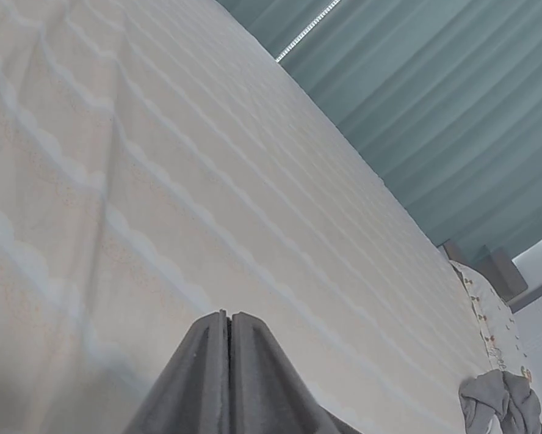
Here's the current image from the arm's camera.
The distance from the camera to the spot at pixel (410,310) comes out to 60.3 cm.
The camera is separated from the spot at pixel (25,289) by 14.0 cm.
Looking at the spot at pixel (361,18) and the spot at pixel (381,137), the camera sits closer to the spot at pixel (361,18).
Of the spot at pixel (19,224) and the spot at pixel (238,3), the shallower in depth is the spot at pixel (19,224).
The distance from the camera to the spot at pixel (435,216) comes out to 164.6 cm.
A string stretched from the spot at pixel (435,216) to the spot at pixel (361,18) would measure 107.5 cm.
